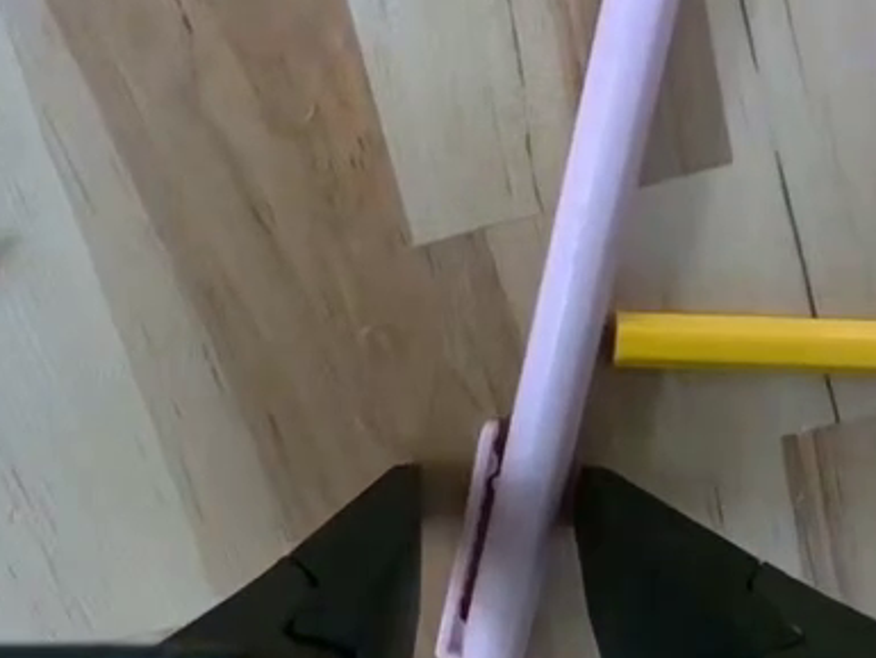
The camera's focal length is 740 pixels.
### Move the end effector until it points at the pink pen at (544, 301) — how far in each direction, sideways and vertical?
Right by 0.3 cm, then up by 3.1 cm

### Estimate the camera's range to the pink pen at (544, 301).
9.9 cm

